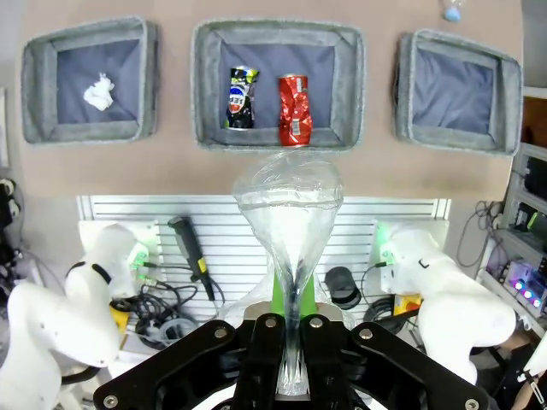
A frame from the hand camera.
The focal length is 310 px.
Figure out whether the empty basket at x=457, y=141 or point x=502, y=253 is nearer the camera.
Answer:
The empty basket at x=457, y=141, I think.
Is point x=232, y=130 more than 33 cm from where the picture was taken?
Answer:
yes
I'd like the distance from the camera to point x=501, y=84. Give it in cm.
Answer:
Looks like 51.6 cm.
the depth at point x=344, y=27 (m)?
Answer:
Its depth is about 0.444 m.
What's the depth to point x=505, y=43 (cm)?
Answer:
Its depth is about 51.0 cm.
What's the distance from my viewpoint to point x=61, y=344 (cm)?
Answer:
I'd say 42.3 cm.
